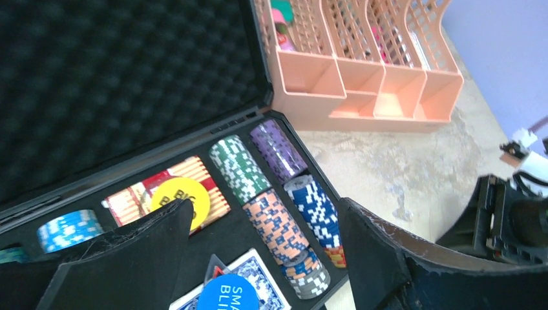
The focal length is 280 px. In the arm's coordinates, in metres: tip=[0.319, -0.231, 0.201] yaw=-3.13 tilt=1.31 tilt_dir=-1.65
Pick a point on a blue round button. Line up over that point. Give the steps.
Blue round button: at (229, 294)
Spot straight below the gripper: (223, 245)
Offset right in the image ≈ 0.006 m
Offset up in the image ≈ -0.042 m
Image right, in the arm's axes = (cos(yaw), sin(yaw)) = (cos(-3.13), sin(-3.13)) = (-1.000, -0.012)
Image up, in the arm's axes = (-sin(yaw), cos(yaw)) = (0.012, -1.000)
Move = offset right · image right + offset up · image up = 0.006 · (-1.000, -0.012) + (-0.042) · (0.012, -1.000) = (-0.007, 0.042) m
Goal = tip + move = (0.319, -0.231) + (-0.007, 0.042) = (0.312, -0.189) m
Length of the move = √((-0.007)² + 0.042²) = 0.043 m
Lined up to begin with (within 0.02 m)? 0.043 ≥ 0.02, so no
